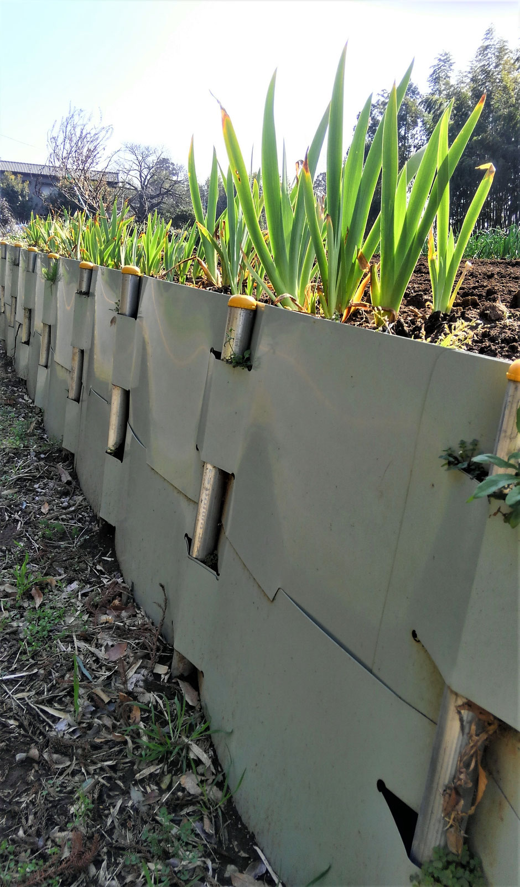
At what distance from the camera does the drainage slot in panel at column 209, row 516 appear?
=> 120.6 cm
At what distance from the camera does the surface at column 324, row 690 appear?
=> 90.0 cm
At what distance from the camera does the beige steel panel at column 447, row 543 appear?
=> 75.3 cm
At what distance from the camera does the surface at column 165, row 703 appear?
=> 123.6 cm
